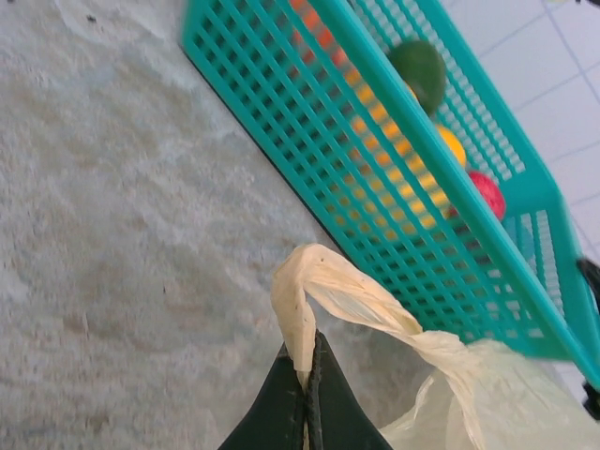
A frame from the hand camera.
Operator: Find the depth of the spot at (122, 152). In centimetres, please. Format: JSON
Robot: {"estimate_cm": 17.3}
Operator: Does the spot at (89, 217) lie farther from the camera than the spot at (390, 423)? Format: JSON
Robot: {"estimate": false}
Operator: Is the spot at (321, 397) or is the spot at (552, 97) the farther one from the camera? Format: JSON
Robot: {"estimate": "spot at (552, 97)"}
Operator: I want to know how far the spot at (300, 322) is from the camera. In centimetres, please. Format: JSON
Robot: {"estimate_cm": 9.1}
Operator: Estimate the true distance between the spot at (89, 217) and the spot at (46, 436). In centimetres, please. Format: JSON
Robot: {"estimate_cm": 7.9}
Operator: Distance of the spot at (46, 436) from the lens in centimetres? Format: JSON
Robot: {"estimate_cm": 11.3}
